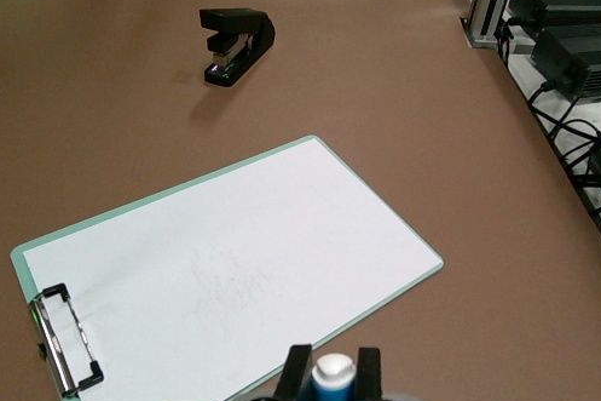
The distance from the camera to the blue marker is 13.8 cm.
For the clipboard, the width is 30.0 cm.
